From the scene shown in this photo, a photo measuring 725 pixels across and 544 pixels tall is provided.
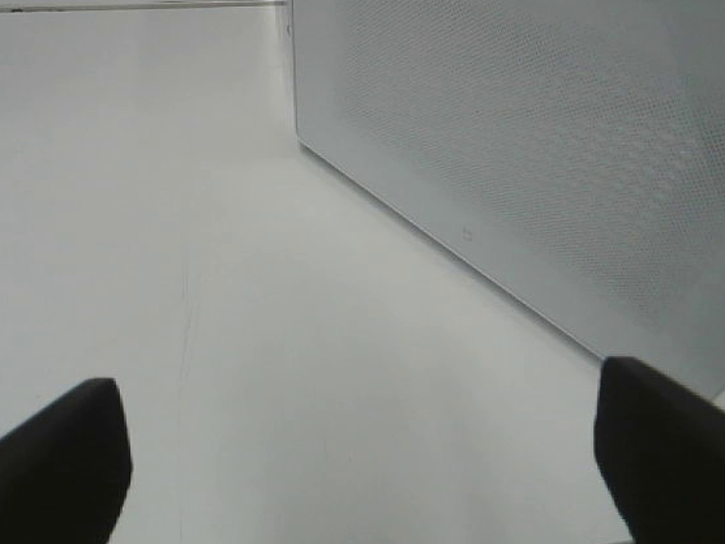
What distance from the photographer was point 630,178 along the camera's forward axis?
1.046 ft

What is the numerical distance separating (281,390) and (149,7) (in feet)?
1.547

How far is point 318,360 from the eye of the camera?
415 mm

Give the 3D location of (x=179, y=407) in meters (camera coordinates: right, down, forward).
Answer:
(-0.110, 0.081, 0.391)

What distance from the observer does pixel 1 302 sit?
0.432 meters

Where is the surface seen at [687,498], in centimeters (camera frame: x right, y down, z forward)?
(4.7, 3.2, 9.4)

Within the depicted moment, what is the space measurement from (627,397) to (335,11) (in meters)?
0.357

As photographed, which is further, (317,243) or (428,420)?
(317,243)

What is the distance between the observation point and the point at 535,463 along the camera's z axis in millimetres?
380

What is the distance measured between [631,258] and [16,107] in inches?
20.01

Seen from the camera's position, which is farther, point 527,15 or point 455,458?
point 455,458

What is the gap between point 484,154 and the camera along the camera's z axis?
0.384 m

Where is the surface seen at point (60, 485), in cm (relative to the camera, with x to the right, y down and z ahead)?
(-4.5, 3.2, 9.8)

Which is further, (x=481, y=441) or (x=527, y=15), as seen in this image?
(x=481, y=441)

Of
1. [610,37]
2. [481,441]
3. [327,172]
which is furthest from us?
[327,172]

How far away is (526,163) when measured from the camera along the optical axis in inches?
14.31

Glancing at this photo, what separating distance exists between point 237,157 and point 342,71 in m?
0.137

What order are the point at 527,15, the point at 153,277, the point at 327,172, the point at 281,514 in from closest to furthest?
the point at 527,15 → the point at 281,514 → the point at 153,277 → the point at 327,172

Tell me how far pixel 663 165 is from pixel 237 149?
0.344 meters

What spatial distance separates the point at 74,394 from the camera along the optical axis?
110 millimetres

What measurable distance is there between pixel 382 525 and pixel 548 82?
0.248 m

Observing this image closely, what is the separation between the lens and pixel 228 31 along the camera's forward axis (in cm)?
64.6

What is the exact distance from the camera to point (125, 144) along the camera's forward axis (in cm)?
53.5
